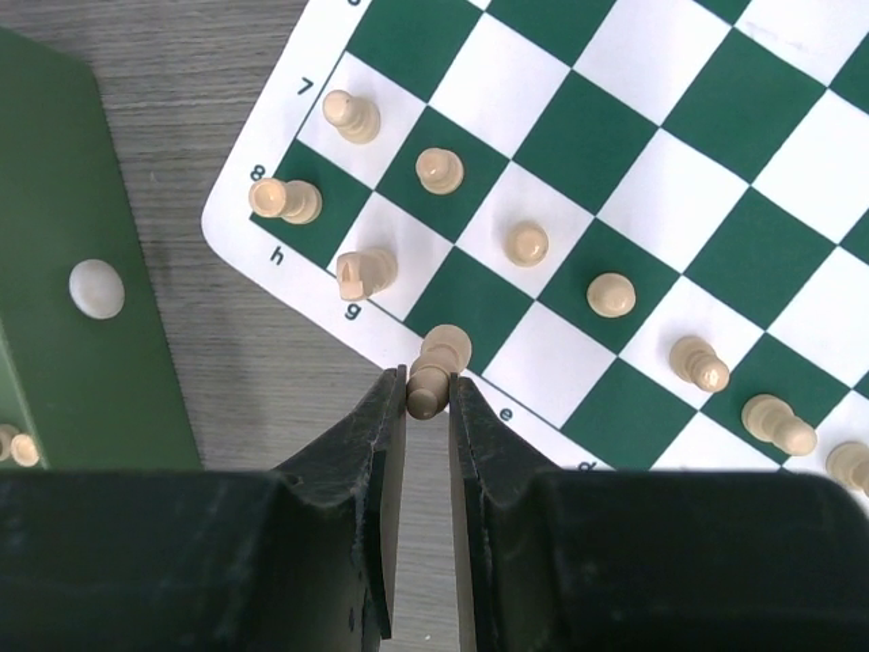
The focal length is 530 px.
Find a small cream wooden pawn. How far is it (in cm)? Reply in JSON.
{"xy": [770, 420], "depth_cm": 18.0}
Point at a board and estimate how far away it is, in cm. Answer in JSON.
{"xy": [683, 139], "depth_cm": 18.2}
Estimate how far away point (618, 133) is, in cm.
18.5
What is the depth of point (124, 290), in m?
0.20
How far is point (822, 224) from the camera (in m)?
0.18
